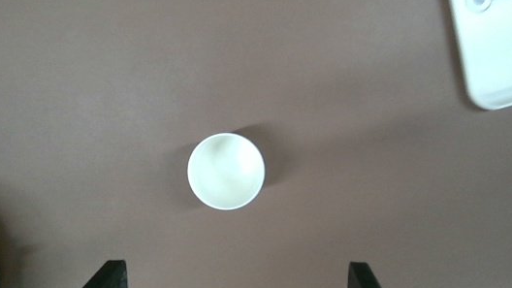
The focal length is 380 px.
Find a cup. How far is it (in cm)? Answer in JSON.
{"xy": [226, 164], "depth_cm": 45.3}
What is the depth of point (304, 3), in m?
0.438
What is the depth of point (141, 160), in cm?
45.3
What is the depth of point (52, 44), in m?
0.433
